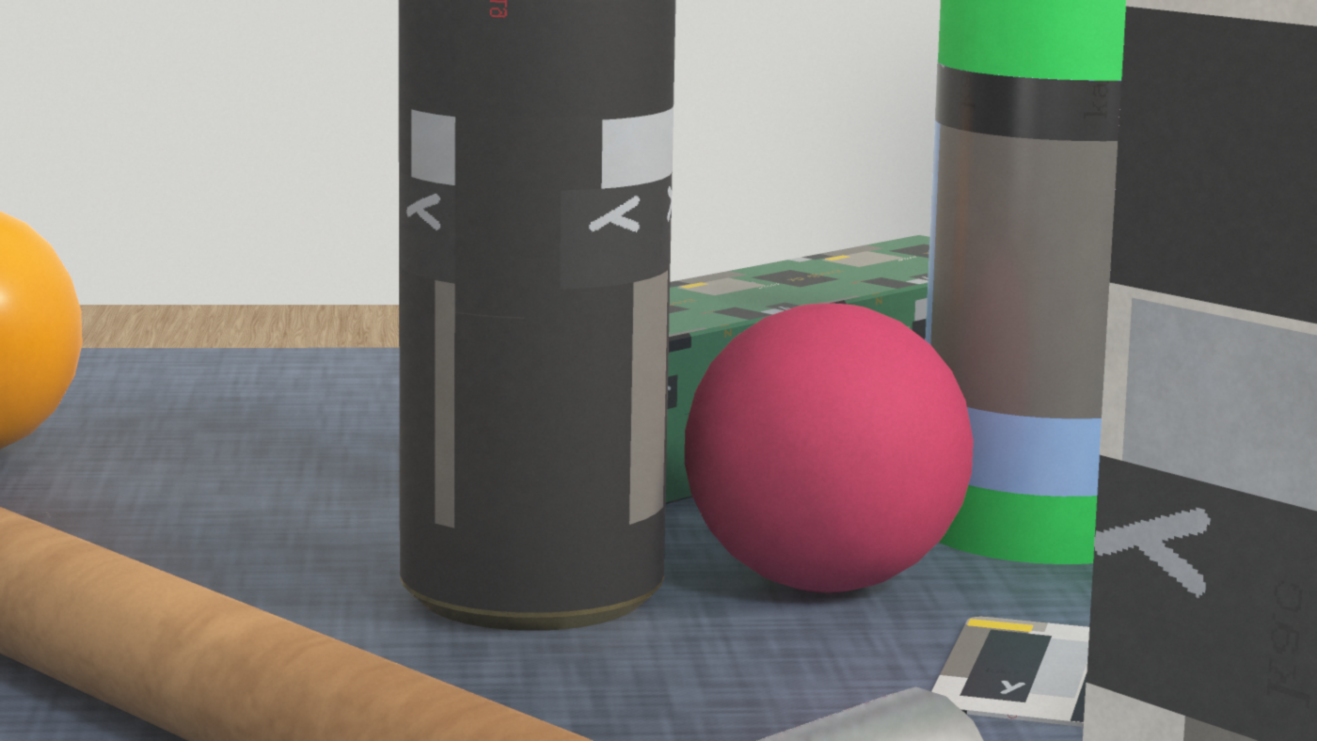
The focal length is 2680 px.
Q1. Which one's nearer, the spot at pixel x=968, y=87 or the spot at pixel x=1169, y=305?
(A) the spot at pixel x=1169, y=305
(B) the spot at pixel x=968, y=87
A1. A

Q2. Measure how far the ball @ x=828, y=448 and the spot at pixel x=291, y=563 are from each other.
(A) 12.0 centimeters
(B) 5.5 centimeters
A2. A

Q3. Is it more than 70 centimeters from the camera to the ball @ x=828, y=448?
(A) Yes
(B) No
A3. B

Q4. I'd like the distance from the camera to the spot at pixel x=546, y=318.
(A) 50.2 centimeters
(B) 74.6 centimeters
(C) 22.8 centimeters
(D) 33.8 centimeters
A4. A

